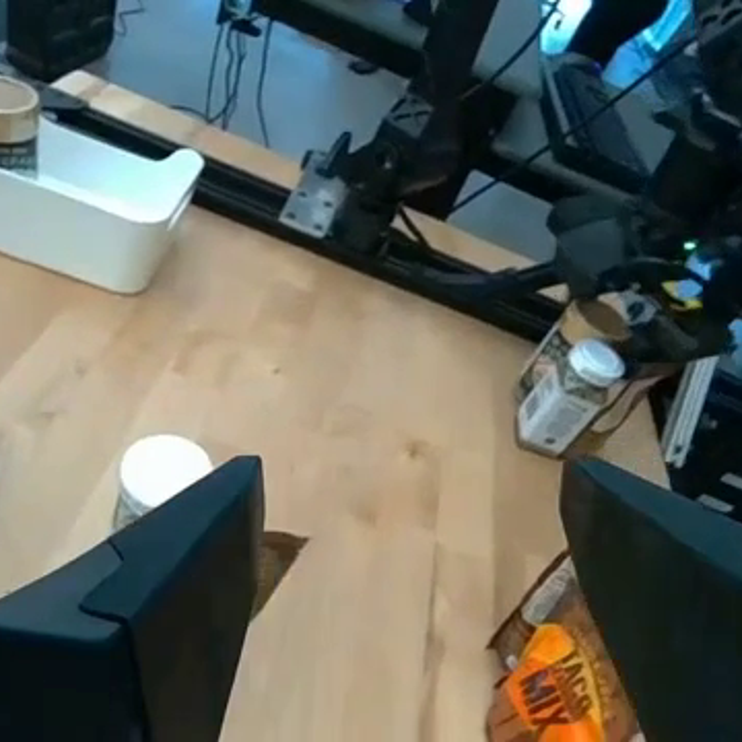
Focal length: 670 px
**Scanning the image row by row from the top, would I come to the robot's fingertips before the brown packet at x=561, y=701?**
yes

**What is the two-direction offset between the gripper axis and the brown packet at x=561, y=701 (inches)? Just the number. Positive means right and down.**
4.3, 9.4

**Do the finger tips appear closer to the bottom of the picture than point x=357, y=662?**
no

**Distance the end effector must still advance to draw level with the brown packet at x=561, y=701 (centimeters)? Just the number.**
18.9

